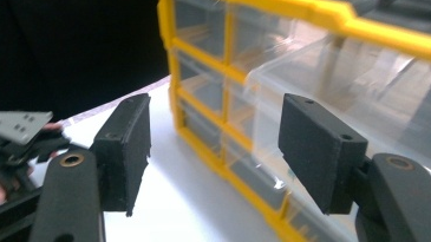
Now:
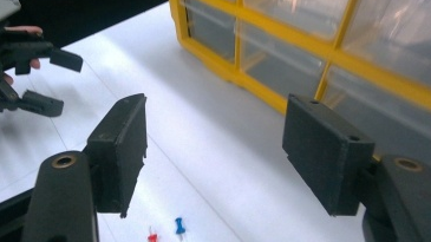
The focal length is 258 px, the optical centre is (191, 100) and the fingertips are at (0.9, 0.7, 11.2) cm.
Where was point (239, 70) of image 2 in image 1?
[224, 165]
